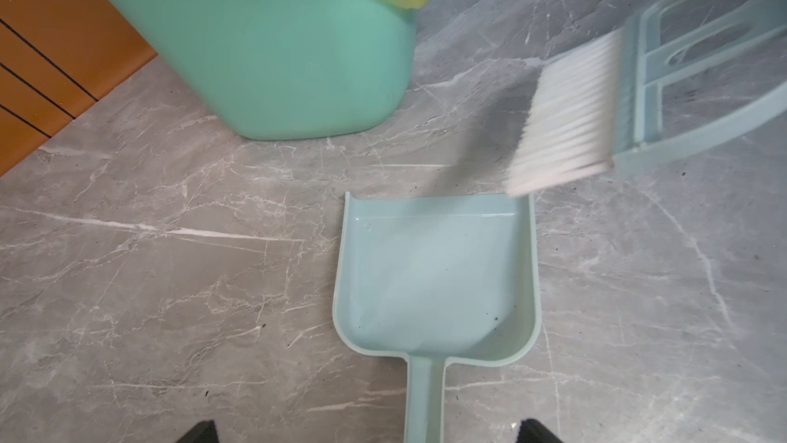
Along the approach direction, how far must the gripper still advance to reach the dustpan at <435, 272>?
Approximately 0.13 meters.
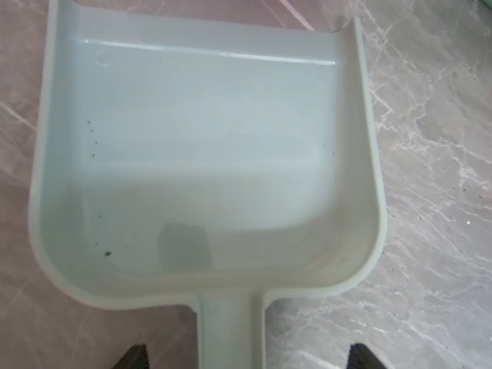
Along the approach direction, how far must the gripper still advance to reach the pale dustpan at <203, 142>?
Approximately 0.06 meters.
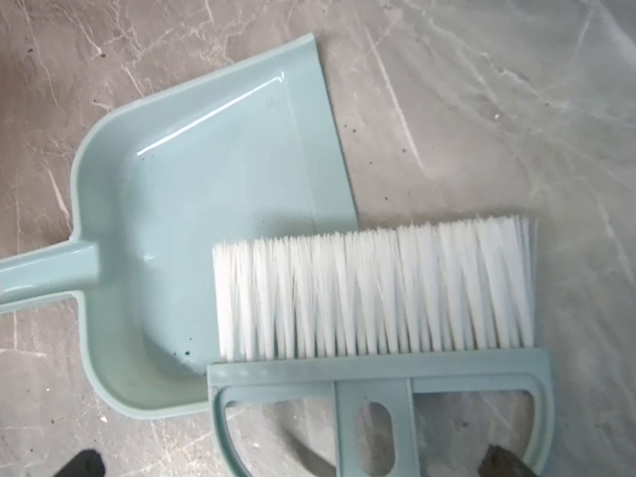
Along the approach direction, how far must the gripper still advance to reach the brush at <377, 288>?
Approximately 0.06 meters.
